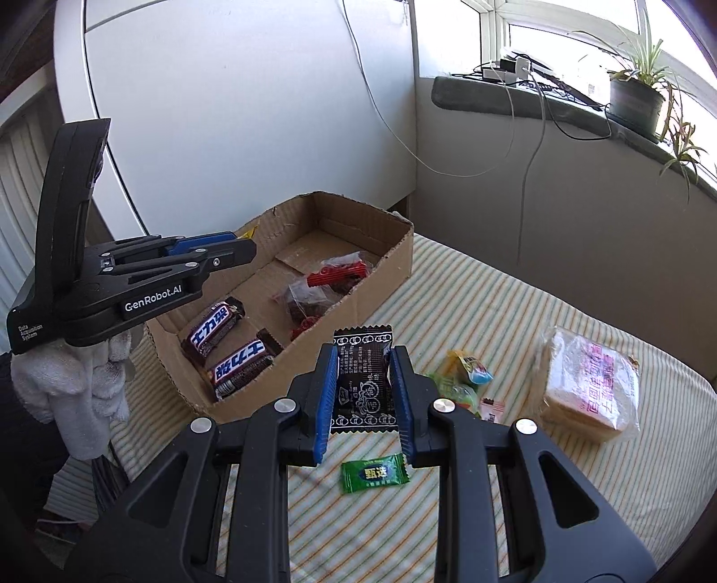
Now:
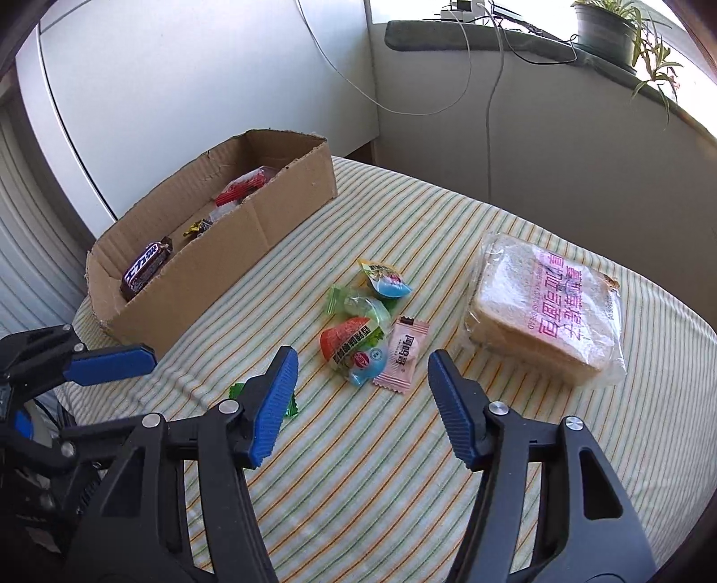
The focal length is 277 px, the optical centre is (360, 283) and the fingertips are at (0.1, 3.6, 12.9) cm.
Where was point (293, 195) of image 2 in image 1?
[384, 281]
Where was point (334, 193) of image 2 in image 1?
[409, 273]
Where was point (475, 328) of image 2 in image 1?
[545, 410]
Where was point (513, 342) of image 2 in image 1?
[568, 418]
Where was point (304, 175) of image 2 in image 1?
[395, 262]
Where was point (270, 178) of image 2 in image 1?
[371, 268]
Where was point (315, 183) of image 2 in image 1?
[400, 267]
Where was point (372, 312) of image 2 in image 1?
[468, 398]
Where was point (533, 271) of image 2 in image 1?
[581, 360]
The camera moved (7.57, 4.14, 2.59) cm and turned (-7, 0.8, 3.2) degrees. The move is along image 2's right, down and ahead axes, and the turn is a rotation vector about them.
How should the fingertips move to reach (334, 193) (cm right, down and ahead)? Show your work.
Same point in image 1: (409, 273)
Lens distortion: small
With the camera's turn undone = (409, 273) rotated by (7, -0.8, -3.2) degrees = (404, 236)
Parallax in x = 404 - 334 = 70 px
Pixels from centre = 404 - 360 = 44 px
Depth = (focal length * move right - pixels from centre * move ahead) / parallax = (277 * 7.57 - 44 * 2.59) / 70 = (2096.89 - 113.96) / 70 = 1982.93 / 70 = 28.3 cm
Right of the camera ≈ -2.7 cm
Down from the camera ≈ -9.5 cm
From the fingertips = (right, down, depth) - fingertips = (-2.7, -9.5, 28.3) - (0.1, 3.6, 12.9) = (-2.8, -13.1, 15.4) cm
Between the fingers? no
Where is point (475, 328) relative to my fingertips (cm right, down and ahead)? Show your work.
Same point in image 1: (545, 410)
Lens distortion: too large to triangulate
Depth ≈ 13.6 cm
Right of the camera ≈ 6.1 cm
Down from the camera ≈ 2.4 cm
From the fingertips = (right, down, depth) - fingertips = (6.1, 2.4, 13.6) - (0.1, 3.6, 12.9) = (6.0, -1.2, 0.7) cm
Between the fingers? no
